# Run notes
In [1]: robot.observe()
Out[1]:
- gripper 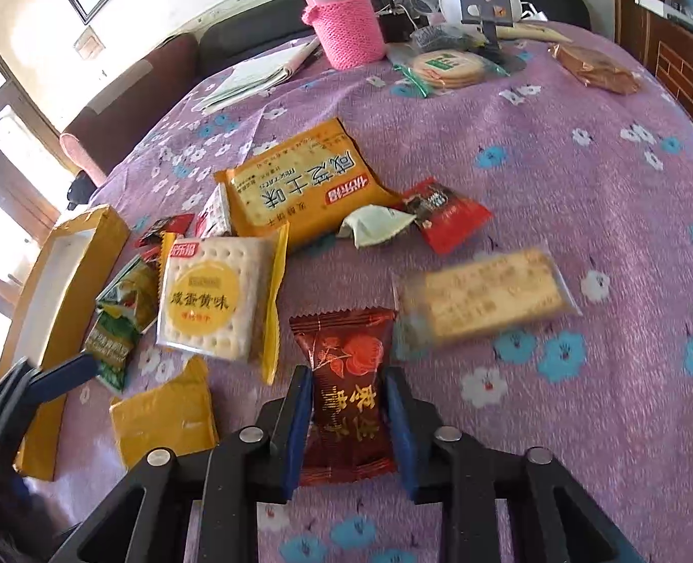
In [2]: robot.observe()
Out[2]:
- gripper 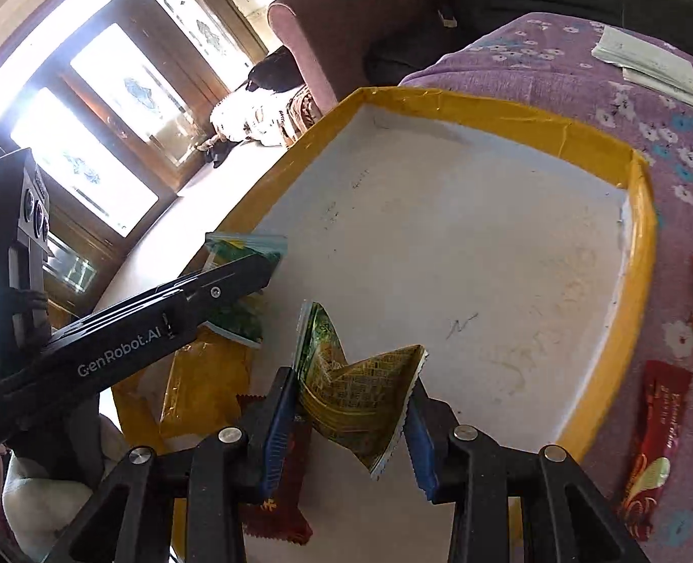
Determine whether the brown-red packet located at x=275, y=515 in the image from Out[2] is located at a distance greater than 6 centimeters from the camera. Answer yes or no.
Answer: Yes
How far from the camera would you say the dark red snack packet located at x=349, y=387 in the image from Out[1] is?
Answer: ~10.9 centimeters
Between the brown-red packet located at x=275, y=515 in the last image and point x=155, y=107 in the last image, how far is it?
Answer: ~307.5 centimeters
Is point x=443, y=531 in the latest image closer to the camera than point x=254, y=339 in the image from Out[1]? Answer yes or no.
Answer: Yes
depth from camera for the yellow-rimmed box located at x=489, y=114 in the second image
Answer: ~17.5 centimeters
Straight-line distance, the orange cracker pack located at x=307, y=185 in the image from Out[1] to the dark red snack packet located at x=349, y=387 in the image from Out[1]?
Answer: ~12.3 centimeters
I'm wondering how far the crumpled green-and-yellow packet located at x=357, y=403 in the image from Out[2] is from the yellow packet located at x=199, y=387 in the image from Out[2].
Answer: ~10.2 centimeters
